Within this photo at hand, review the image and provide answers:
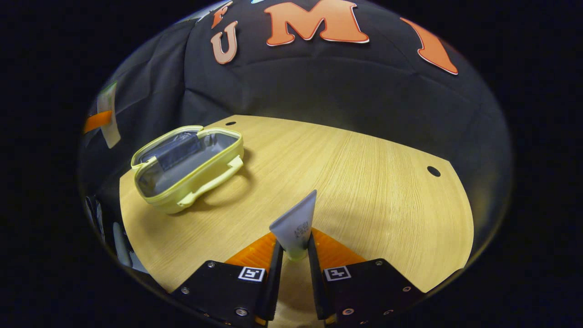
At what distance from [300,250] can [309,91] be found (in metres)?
0.535

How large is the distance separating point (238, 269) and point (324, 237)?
8.2 cm

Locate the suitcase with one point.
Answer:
(191,168)

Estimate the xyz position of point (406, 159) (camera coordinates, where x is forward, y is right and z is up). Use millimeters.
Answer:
(354, 345, 31)

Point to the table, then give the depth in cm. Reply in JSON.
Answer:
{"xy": [364, 182], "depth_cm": 29.0}

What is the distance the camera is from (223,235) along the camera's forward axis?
0.643 ft

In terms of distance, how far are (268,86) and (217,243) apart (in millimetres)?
623

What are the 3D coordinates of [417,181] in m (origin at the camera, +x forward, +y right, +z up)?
(0.277, 0.315, -0.036)

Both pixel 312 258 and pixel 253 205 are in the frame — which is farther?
pixel 253 205

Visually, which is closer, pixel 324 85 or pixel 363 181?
pixel 363 181

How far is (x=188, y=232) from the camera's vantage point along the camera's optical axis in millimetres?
190

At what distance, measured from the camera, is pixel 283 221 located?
9.3cm

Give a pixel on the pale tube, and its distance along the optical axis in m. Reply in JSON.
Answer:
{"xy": [295, 225], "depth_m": 0.100}

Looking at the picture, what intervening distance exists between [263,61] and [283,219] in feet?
2.083

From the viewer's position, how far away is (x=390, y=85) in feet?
1.000

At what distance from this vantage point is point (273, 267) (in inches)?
2.92

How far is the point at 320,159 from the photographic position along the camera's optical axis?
1.204 feet

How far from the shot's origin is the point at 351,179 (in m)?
0.300

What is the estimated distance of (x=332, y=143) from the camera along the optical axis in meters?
0.430

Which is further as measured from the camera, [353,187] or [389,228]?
[353,187]
